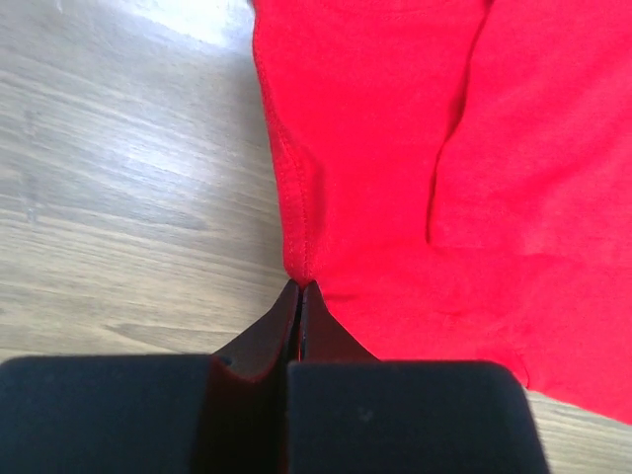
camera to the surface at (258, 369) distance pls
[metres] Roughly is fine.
It's 0.07 m away.
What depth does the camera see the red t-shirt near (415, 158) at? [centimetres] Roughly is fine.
It's 19 cm away.
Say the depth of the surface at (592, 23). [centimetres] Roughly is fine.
Somewhere near 17 cm.
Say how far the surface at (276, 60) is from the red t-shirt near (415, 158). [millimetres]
It's about 80 mm.
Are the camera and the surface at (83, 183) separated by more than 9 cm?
Yep
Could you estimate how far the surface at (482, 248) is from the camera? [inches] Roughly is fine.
9 in or so.
